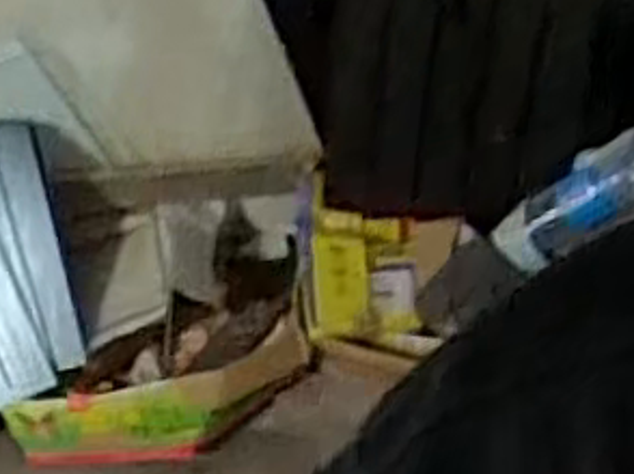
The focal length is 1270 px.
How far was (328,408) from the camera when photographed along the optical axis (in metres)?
1.80

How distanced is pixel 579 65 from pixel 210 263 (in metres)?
0.62

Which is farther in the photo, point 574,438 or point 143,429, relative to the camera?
point 143,429

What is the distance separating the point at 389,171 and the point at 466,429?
4.641 ft

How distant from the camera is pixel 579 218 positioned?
147.7 cm

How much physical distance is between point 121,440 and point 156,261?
250 mm

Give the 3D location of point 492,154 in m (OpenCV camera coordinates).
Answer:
(0.191, -0.090, 1.408)

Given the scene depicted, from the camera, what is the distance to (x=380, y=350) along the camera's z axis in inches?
63.48

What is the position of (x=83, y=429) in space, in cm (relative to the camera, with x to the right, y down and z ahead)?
(-30.2, 24.9, 162.3)

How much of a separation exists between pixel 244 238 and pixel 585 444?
5.128 feet

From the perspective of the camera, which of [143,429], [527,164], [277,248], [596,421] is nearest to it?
[596,421]

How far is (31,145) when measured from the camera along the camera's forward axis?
5.579 ft

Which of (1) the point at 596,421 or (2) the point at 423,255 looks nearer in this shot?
(1) the point at 596,421

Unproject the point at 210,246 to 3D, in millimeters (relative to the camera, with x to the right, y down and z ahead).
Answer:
(-147, 13, 1747)

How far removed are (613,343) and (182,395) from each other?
4.459ft

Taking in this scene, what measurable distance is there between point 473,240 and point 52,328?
0.56m

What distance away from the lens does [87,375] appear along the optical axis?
1.70 meters

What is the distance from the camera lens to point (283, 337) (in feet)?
5.39

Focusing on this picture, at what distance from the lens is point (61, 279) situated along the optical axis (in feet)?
5.44

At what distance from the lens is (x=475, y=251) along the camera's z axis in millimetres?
1504

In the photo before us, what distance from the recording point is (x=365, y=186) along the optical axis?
1.65m

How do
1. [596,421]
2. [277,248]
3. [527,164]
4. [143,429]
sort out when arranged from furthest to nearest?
[277,248] > [143,429] > [527,164] > [596,421]

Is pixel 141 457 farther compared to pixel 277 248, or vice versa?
pixel 277 248
